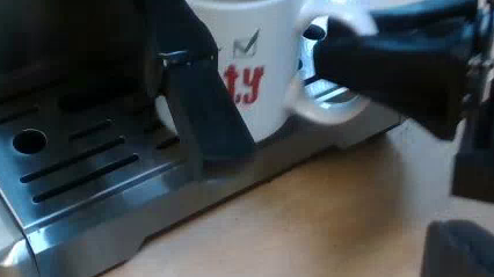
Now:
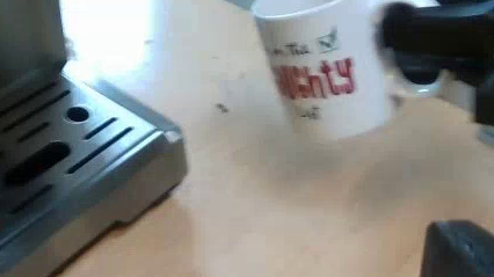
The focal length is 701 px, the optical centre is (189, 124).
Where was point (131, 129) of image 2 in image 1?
hidden
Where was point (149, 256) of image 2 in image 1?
[355, 188]
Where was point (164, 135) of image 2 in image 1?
hidden
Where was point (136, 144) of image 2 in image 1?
hidden
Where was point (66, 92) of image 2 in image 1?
hidden
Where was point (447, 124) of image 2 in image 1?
out of view
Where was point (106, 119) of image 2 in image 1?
hidden
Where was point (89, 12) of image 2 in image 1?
out of view
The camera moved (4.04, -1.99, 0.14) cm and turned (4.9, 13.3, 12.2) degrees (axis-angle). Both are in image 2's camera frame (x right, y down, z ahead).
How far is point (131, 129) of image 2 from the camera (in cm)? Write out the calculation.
Match in image 1: hidden, so can't triangulate
Depth: about 50.5 cm
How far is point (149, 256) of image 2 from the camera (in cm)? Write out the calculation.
Match in image 1: (355, 188)
Lens distortion: small
With the camera's turn undone = (355, 188) rotated by (-4.9, -13.3, -12.2) degrees = (207, 227)
Shift in x = 207 - 149 = 58 px
Pixels from centre = 207 - 189 = 18 px
Depth = (focal length * move right - pixels from centre * move ahead) / shift = (701 * 4.04 - 18 * 0.14) / 58 = (2832.04 - 2.52) / 58 = 2829.52 / 58 = 48.8 cm
